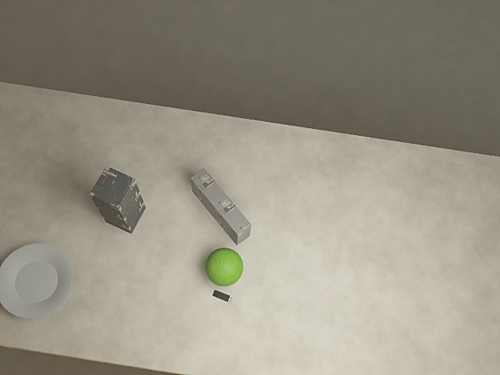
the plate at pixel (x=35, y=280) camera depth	1.34 metres.
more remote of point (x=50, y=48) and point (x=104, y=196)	Point (x=50, y=48).
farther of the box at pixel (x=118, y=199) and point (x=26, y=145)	Point (x=26, y=145).
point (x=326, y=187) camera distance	1.45 metres.
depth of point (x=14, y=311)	1.30 metres.
